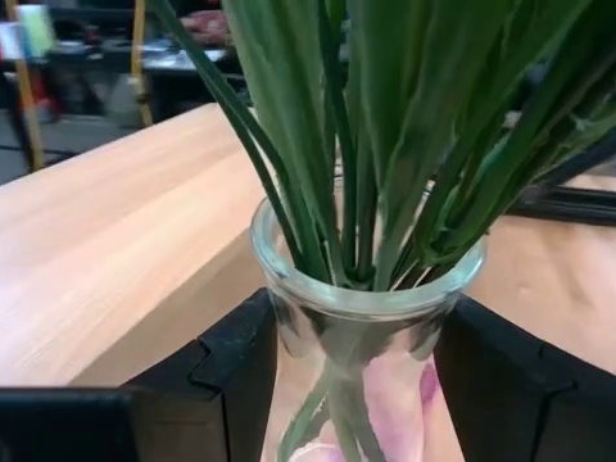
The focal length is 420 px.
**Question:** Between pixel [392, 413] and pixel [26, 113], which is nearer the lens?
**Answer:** pixel [392, 413]

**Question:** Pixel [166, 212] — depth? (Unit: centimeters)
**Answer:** around 26.5 cm

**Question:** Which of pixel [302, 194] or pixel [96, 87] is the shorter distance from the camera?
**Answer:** pixel [302, 194]

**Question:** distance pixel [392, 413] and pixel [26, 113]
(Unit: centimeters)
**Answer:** around 283.0 cm

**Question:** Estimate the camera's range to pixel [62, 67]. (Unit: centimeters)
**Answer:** around 174.1 cm

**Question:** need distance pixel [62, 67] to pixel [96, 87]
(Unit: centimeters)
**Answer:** around 148.8 cm

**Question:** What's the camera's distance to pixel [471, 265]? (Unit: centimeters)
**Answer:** around 8.0 cm

